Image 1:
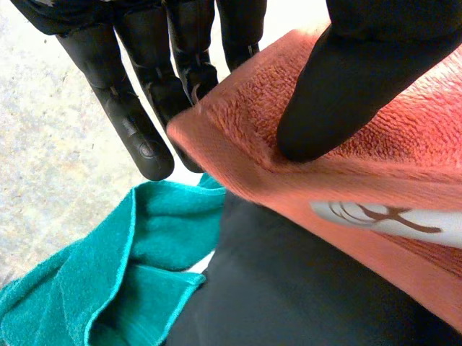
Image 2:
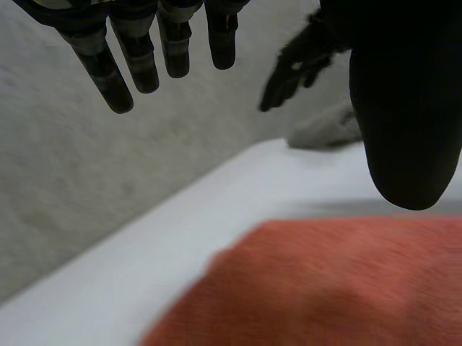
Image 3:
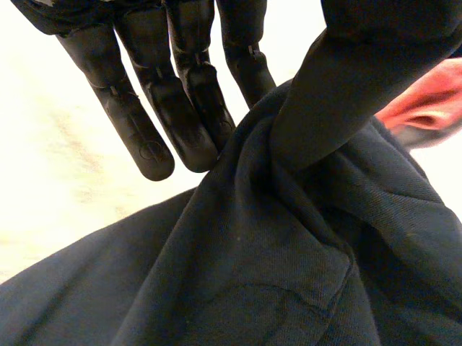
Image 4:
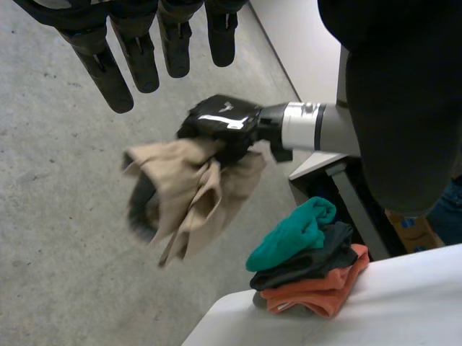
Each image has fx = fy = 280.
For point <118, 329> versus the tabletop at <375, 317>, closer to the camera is the tabletop at <375, 317>.
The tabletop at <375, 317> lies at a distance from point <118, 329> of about 56.7 centimeters.
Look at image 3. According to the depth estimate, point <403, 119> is 53.0 centimeters from the camera.
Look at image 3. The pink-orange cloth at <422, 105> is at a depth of 51.2 centimeters.
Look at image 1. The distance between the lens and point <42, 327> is 30.0 centimeters.
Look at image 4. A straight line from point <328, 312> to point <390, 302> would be 11.5 centimeters long.
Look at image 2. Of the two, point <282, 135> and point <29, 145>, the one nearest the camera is point <29, 145>.
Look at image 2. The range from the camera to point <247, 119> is 91.2 centimeters.
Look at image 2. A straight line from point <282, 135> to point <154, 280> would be 77.3 centimeters long.
